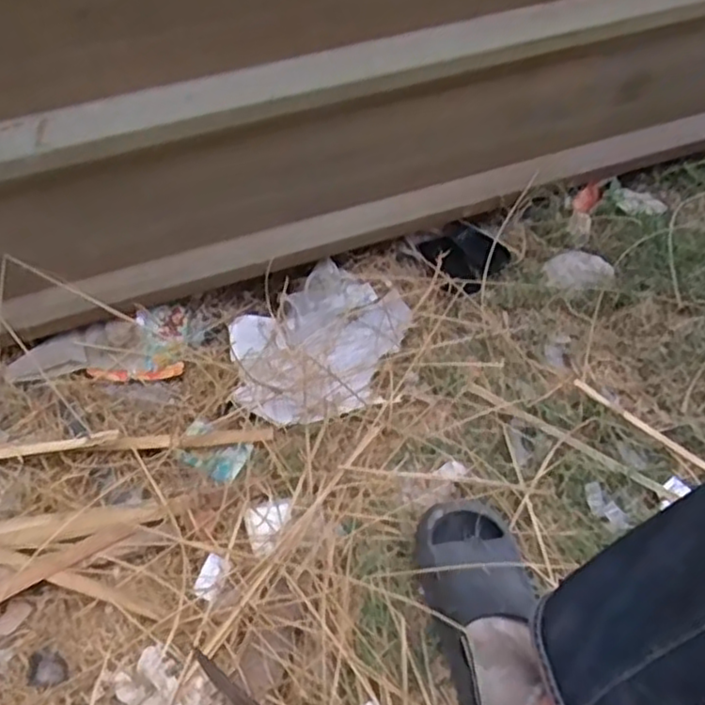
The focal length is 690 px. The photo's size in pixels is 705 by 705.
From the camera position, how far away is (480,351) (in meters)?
1.017

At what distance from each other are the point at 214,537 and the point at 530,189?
0.709 m

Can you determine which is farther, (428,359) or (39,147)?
(428,359)

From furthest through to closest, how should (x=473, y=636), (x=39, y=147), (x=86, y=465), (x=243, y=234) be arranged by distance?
1. (x=243, y=234)
2. (x=86, y=465)
3. (x=39, y=147)
4. (x=473, y=636)

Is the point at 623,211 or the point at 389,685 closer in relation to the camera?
the point at 389,685

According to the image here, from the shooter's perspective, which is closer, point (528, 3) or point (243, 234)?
point (528, 3)

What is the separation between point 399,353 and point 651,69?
1.971ft

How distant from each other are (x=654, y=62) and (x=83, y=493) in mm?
1035

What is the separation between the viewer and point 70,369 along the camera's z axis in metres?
0.981

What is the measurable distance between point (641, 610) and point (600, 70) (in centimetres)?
79.5

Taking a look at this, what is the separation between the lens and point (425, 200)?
3.600 feet

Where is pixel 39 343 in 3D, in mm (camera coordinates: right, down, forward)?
(-449, -13, 987)

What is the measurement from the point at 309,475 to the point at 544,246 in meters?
0.539

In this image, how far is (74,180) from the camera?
0.961 meters

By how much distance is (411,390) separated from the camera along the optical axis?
37.61 inches

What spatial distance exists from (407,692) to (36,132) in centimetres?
75.1

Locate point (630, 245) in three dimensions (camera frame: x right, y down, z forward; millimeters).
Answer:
(443, -170, 1097)

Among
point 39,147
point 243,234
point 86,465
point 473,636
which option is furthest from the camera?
point 243,234

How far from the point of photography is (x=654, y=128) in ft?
4.130

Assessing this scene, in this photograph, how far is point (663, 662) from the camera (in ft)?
1.822

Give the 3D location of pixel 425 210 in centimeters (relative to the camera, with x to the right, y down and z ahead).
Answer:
(11.7, -22.9, 110.5)

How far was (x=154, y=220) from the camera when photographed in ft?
3.380

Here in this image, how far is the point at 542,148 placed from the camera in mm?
1168
